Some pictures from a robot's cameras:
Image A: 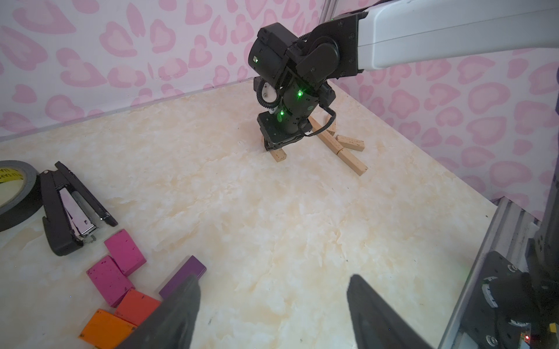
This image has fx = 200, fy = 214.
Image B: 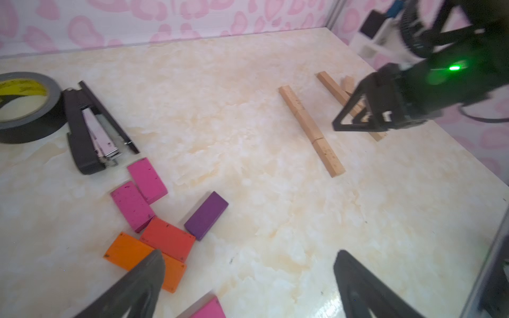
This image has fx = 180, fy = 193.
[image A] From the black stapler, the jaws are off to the right as seen in the photo.
